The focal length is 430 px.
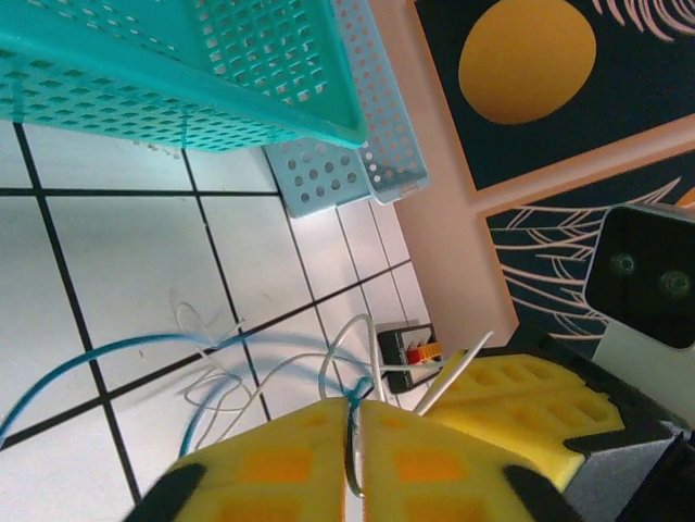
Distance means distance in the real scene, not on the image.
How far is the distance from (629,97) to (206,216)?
1.874ft

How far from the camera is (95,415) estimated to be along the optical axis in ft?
0.628

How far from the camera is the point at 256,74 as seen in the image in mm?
308

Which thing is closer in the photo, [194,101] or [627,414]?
[627,414]

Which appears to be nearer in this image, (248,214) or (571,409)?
(571,409)

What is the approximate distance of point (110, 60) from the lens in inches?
4.67

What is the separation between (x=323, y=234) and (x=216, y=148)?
0.158 m

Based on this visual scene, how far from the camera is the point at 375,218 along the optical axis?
0.558 metres

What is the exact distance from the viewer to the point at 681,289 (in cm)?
13.6

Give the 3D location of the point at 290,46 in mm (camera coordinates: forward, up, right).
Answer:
(301, 153, -39)

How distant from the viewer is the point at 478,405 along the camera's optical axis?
0.387ft

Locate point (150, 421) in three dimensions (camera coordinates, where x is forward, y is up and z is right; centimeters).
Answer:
(21.3, -7.9, -9.8)

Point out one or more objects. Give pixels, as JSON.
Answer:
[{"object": "cables", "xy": [273, 371]}, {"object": "thread-thin blue wire", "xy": [109, 348]}]

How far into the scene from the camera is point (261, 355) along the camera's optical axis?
0.299m

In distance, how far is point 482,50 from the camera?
0.625 meters

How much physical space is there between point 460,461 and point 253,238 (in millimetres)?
279

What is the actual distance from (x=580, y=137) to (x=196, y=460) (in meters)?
0.660

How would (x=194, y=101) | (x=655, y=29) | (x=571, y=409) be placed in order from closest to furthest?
(x=571, y=409) < (x=194, y=101) < (x=655, y=29)
